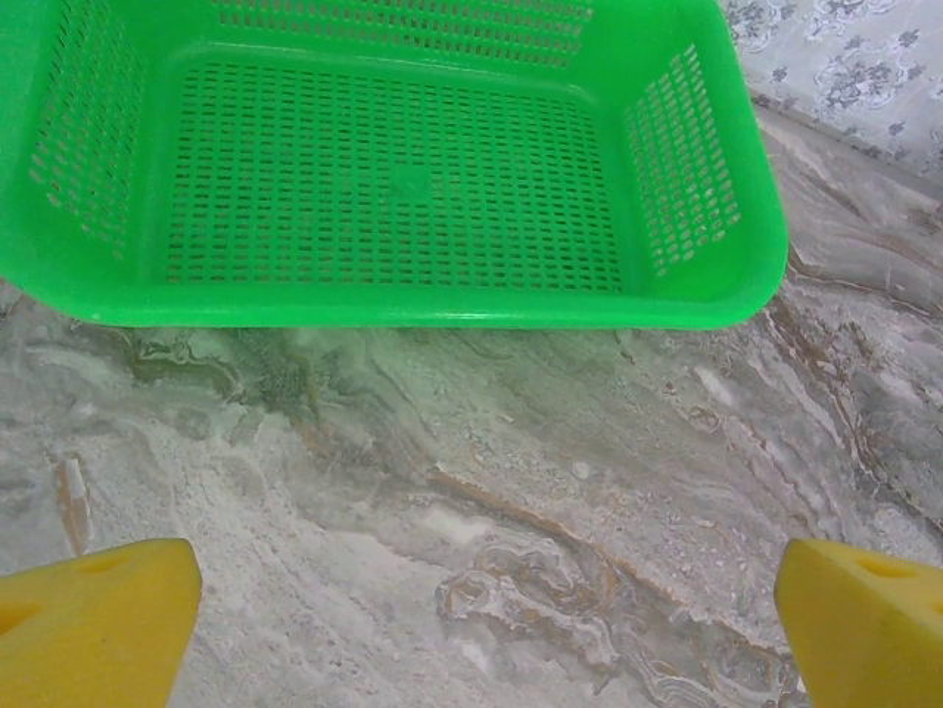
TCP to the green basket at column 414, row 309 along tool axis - 16 centimeters
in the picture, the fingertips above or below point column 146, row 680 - above
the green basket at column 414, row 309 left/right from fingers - 3 centimeters left
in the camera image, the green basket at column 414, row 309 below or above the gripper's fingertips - above
